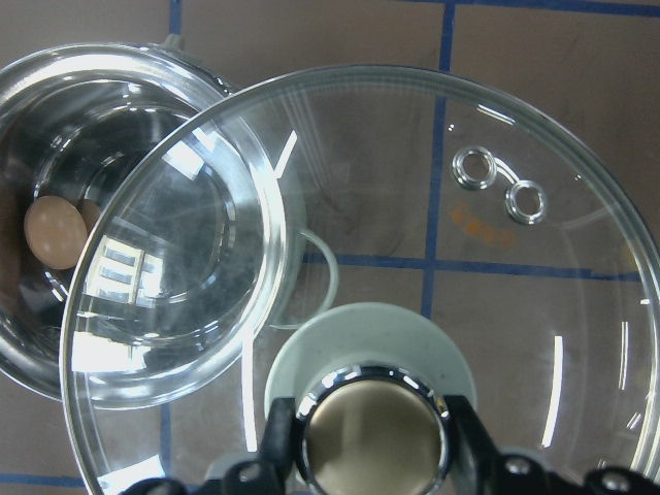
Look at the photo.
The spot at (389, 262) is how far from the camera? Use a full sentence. From where the picture was taken, the spot at (389, 262) is about 0.441 meters away.
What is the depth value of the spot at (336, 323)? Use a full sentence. The image puts the spot at (336, 323) at a depth of 0.156 meters.
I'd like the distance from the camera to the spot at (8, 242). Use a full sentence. By my estimate, the spot at (8, 242) is 0.361 meters from the camera.
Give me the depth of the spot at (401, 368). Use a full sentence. Measured from the camera, the spot at (401, 368) is 0.141 meters away.
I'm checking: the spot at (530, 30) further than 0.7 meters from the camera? no
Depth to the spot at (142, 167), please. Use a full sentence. The distance from the camera to the spot at (142, 167) is 0.189 meters.
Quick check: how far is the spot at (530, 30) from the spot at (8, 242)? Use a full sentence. The straight-line distance between the spot at (530, 30) and the spot at (8, 242) is 0.466 meters.
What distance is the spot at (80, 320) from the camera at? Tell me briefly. The depth of the spot at (80, 320) is 0.194 meters.
